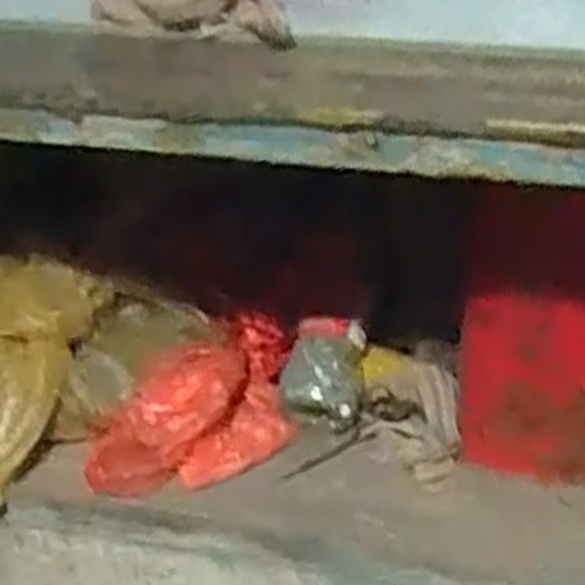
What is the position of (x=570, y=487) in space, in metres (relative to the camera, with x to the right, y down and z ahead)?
(0.215, 0.151, 0.818)

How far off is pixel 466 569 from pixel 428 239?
0.25 m

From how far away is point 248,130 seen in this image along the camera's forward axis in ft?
1.95

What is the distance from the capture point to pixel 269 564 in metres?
0.79

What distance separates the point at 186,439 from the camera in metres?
0.82

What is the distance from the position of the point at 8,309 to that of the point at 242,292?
19.2 centimetres

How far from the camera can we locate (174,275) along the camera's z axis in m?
0.90

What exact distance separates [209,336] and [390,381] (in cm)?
16.2

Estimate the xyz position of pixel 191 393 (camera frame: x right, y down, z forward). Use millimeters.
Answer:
(-79, 79, 832)

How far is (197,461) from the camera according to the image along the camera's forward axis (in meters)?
0.82

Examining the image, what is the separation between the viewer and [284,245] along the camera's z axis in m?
0.87

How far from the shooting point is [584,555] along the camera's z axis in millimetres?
768

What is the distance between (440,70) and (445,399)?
0.990 ft

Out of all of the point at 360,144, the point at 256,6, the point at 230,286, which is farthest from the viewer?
the point at 230,286

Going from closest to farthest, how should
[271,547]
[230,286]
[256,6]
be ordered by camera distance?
[256,6], [271,547], [230,286]

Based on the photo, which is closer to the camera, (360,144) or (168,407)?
(360,144)

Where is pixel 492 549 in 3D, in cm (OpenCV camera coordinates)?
(14.5, 18.6, 76.7)

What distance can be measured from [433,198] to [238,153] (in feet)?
0.76

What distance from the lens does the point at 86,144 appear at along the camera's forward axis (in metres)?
0.65

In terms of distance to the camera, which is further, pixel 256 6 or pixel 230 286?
pixel 230 286

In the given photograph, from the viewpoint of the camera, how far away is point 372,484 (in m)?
0.83

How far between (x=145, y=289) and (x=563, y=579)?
1.322 feet

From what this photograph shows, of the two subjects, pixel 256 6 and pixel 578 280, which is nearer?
pixel 256 6
